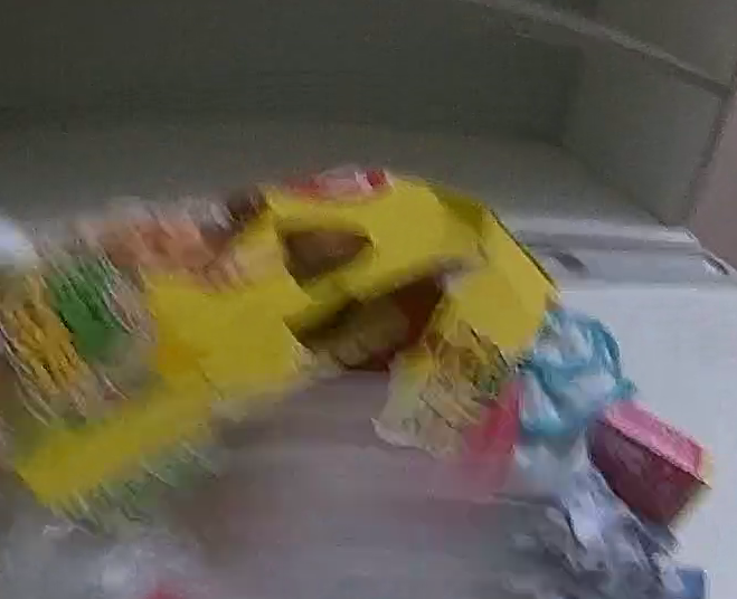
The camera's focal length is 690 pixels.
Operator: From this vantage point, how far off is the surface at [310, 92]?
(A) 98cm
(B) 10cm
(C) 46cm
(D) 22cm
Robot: (C)
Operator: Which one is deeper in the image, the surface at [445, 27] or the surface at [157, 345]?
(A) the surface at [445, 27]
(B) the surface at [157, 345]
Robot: (A)
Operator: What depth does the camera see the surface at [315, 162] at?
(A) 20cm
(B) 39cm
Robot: (B)
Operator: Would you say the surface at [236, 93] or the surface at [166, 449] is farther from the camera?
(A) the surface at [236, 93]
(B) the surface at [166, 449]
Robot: (A)
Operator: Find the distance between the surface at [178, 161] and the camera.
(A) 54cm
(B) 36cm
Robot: (B)
